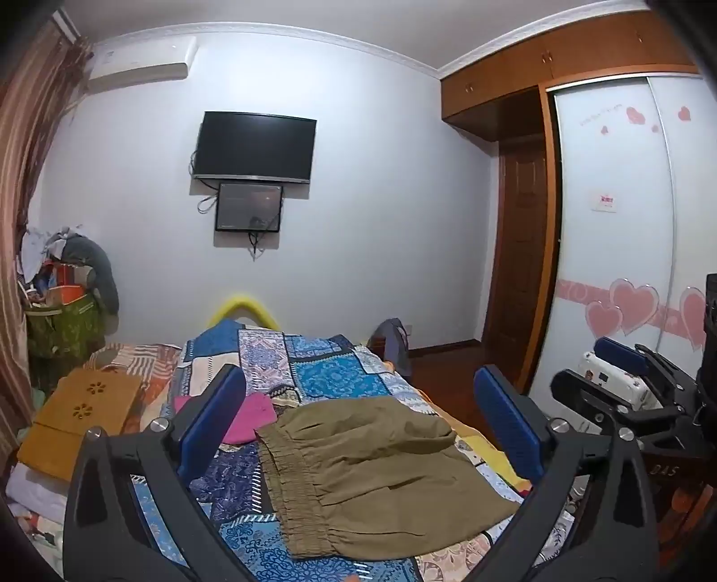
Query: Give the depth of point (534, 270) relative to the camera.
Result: Approximately 6.3 feet
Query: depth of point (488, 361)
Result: Approximately 7.3 feet
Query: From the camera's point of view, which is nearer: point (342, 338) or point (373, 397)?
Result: Point (373, 397)
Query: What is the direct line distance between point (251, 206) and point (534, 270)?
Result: Approximately 7.0 feet
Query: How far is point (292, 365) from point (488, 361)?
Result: Approximately 6.5 feet
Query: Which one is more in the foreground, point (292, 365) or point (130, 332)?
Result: Point (292, 365)
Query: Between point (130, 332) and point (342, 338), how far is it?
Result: Approximately 4.7 feet
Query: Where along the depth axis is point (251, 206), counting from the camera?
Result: Approximately 4.8 feet
